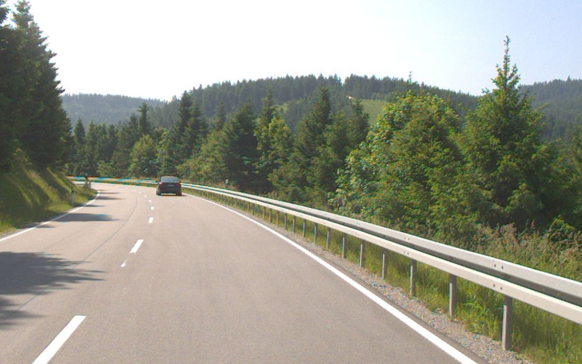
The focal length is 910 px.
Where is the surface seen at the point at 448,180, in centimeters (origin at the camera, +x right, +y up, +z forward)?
(482, 3, 2818)

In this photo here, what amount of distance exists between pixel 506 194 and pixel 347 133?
126 feet

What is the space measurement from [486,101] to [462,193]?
3299mm

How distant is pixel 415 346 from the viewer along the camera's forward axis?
27.9 ft

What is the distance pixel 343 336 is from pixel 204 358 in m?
1.73

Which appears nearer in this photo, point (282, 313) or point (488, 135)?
point (282, 313)

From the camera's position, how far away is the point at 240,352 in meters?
7.96

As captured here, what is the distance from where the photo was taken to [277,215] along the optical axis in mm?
31069

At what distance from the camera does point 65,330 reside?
9040 millimetres

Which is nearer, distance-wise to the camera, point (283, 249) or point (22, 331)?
point (22, 331)

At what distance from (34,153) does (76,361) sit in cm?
6124

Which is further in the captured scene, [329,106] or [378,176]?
[329,106]

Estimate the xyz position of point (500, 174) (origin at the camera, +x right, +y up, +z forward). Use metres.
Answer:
(5.93, 0.21, 26.07)

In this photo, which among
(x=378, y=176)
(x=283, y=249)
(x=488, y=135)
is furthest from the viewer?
(x=378, y=176)

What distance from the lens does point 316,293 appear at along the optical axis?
40.2 ft

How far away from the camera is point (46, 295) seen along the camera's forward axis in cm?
1169

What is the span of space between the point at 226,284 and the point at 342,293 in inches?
72.2

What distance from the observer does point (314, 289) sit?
41.8ft

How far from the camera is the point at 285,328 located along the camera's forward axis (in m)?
9.30

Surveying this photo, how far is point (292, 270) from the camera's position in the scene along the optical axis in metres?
15.3

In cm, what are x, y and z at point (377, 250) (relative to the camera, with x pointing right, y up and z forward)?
(155, -118, 1641)

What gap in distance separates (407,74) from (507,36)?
36.7m

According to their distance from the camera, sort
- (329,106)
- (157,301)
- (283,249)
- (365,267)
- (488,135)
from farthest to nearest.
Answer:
1. (329,106)
2. (488,135)
3. (283,249)
4. (365,267)
5. (157,301)
